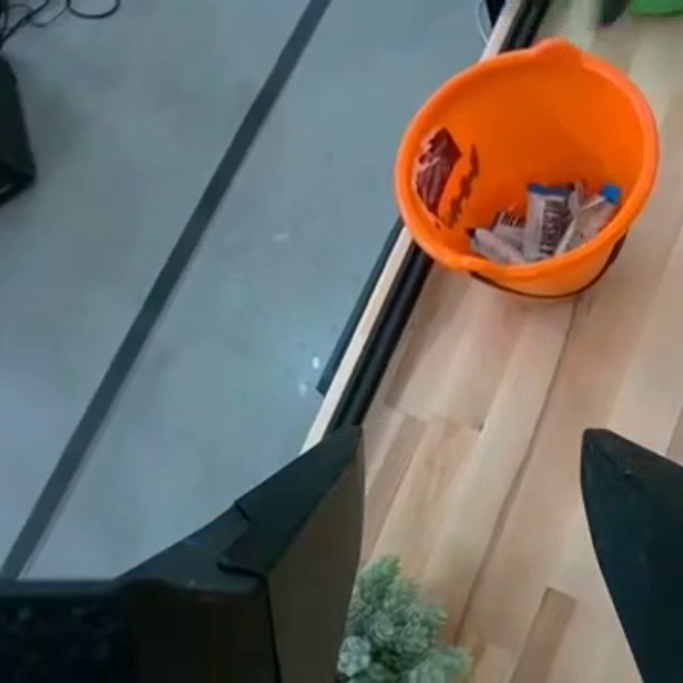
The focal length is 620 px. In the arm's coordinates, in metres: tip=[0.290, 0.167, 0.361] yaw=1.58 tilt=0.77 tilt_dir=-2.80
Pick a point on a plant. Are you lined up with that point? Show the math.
Plant: pixel (395, 653)
Where the gripper would land if it went straight down: (593, 552)
Offset right in the image ≈ -0.113 m
Offset up in the image ≈ -0.059 m
Image right, in the arm's axes = (cos(yaw), sin(yaw)) = (cos(1.58), sin(1.58)) = (-0.009, 1.000)
Image up, in the arm's axes = (-sin(yaw), cos(yaw)) = (-1.000, -0.009)
Move = offset right × image right + offset up × image up = -0.113 × (-0.009, 1.000) + (-0.059) × (-1.000, -0.009) = (0.060, -0.112) m
Goal = tip + move = (0.290, 0.167) + (0.060, -0.112) = (0.350, 0.055) m
Distance to move = √(0.060² + (-0.112)²) = 0.127 m
Lined up (within 0.02 m)? 0.127 ≥ 0.02, so no
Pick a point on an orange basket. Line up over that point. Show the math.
Orange basket: pixel (537, 116)
Where the gripper would land if it went straight down: (593, 552)
Offset right in the image ≈ -0.003 m
Offset up in the image ≈ 0.302 m
Image right, in the arm's axes = (cos(yaw), sin(yaw)) = (cos(1.58), sin(1.58)) = (-0.009, 1.000)
Image up, in the arm's axes = (-sin(yaw), cos(yaw)) = (-1.000, -0.009)
Move = offset right × image right + offset up × image up = -0.003 × (-0.009, 1.000) + 0.302 × (-1.000, -0.009) = (-0.302, -0.006) m
Goal = tip + move = (0.290, 0.167) + (-0.302, -0.006) = (-0.012, 0.161) m
Distance to move = √((-0.302)² + (-0.006)²) = 0.302 m
Already lined up (within 0.02 m)? 0.302 ≥ 0.02, so no
